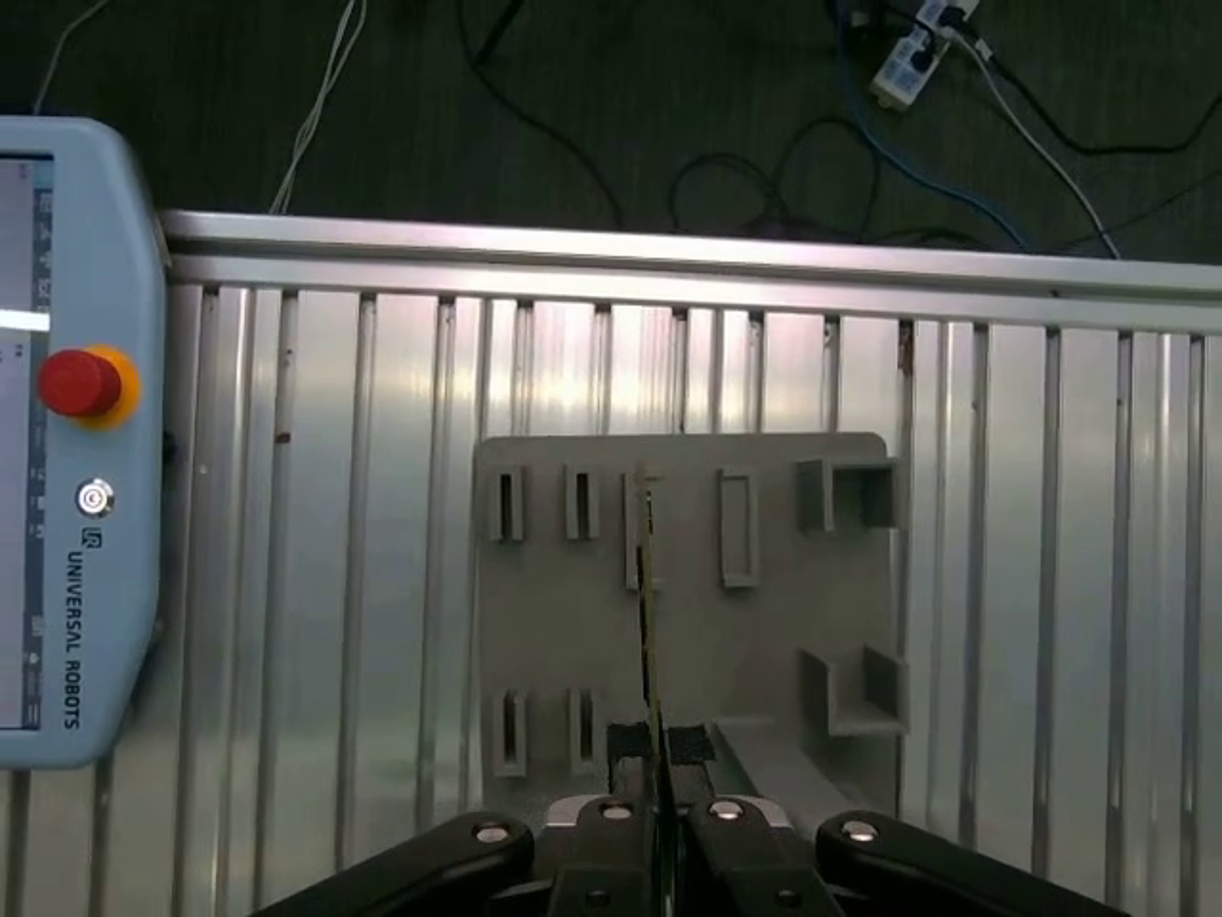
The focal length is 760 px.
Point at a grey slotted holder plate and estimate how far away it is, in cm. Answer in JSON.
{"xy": [766, 629], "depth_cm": 37.9}
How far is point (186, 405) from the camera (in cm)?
37.9
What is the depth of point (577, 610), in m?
0.375
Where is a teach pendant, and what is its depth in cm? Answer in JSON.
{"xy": [58, 438], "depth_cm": 33.8}
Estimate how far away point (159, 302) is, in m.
0.343
